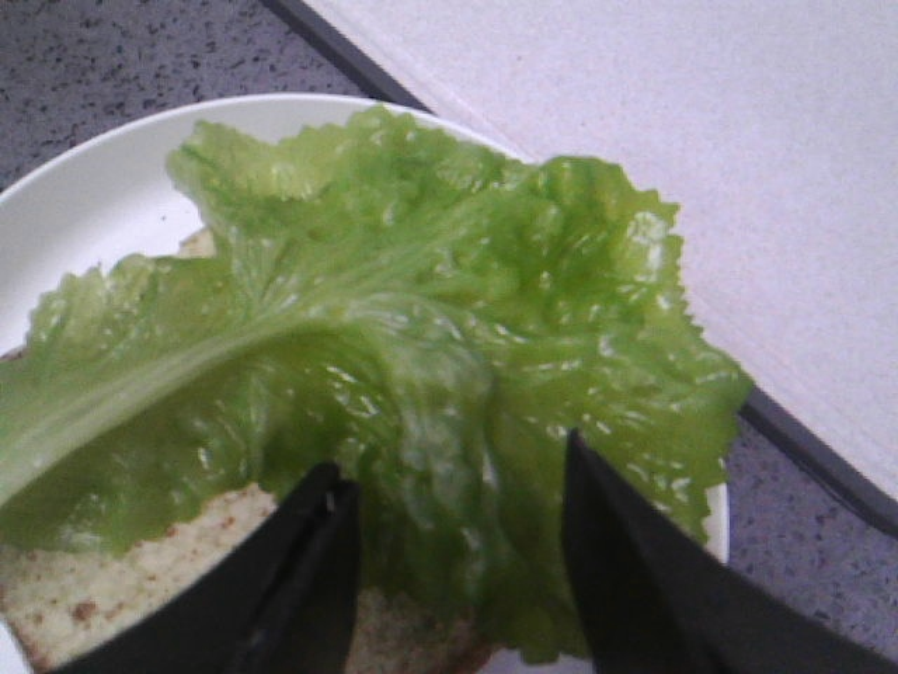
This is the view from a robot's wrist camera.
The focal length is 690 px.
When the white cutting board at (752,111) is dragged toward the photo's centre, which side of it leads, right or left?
Left.
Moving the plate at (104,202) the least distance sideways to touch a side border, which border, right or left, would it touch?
Left.
